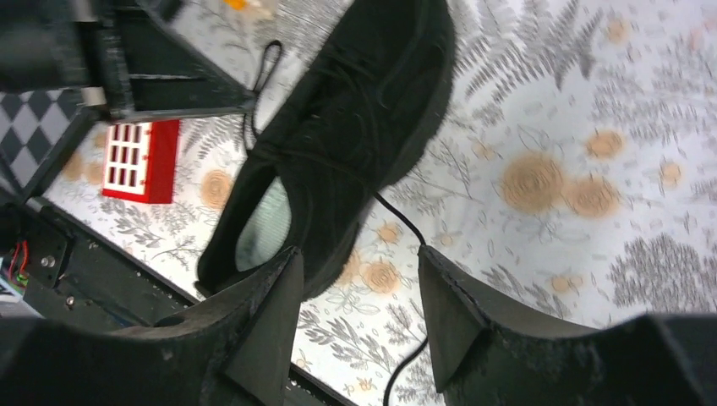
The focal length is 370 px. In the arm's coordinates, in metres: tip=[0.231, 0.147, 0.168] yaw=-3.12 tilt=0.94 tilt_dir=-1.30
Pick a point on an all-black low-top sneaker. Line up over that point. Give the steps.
All-black low-top sneaker: at (342, 139)
Spot straight below the gripper: (425, 233)
Offset right in the image ≈ -0.040 m
Offset up in the image ≈ 0.065 m
Image right, in the arm's axes = (cos(yaw), sin(yaw)) = (cos(-3.12), sin(-3.12)) = (-1.000, -0.022)
Image up, in the arm's axes = (-sin(yaw), cos(yaw)) = (0.022, -1.000)
Move = offset right × image right + offset up × image up = -0.040 × (-1.000, -0.022) + 0.065 × (0.022, -1.000) = (0.041, -0.064) m
Goal = tip + move = (0.231, 0.147) + (0.041, -0.064) = (0.272, 0.083) m
Distance to move = √(0.041² + (-0.064)²) = 0.076 m
Lined up already (within 0.02 m)? 0.076 ≥ 0.02, so no
